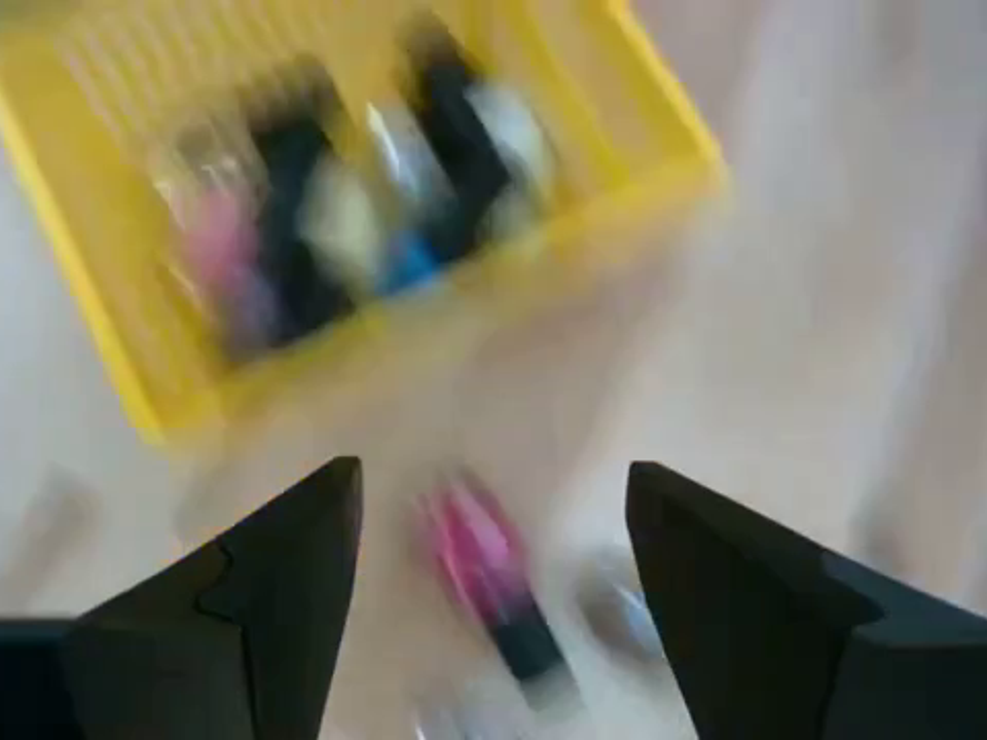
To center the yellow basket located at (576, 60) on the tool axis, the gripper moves 1.2 in to the right and 2.9 in up.
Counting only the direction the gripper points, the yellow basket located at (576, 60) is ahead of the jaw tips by 4.6 in.
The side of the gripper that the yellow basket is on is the right.
